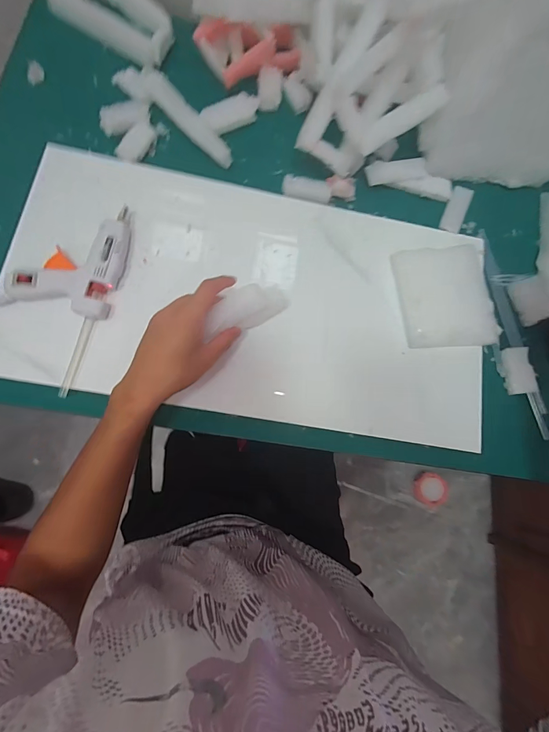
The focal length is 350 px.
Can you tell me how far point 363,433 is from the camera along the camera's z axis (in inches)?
16.37

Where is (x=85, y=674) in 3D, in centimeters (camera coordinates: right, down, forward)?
(-11.1, 18.2, 20.3)

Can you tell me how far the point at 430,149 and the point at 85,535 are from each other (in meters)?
0.633

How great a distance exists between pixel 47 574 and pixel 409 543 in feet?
3.806

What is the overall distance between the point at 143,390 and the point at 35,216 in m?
0.274

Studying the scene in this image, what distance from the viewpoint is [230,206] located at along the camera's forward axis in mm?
461

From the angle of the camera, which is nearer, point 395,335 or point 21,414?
point 395,335

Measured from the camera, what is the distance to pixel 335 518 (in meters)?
0.570

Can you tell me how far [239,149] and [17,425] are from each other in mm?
1166

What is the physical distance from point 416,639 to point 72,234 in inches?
54.48

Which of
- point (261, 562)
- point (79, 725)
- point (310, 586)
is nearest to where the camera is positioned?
point (79, 725)

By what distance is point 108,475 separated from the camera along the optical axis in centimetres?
33.2

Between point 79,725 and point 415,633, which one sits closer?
point 79,725

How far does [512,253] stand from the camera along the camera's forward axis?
0.508 m

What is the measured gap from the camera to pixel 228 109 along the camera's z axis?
1.567ft

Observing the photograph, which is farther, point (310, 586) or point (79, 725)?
point (310, 586)

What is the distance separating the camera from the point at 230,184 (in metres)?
0.470

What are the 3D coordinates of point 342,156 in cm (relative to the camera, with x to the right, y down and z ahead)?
(8.9, -27.3, 45.0)

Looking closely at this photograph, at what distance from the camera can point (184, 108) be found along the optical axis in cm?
46.0

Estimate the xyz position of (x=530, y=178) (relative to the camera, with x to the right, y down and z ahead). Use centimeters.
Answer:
(37.5, -27.5, 50.5)

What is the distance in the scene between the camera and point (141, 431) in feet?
1.118

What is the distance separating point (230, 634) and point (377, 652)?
0.393 ft

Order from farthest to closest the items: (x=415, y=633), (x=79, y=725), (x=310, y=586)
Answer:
(x=415, y=633), (x=310, y=586), (x=79, y=725)
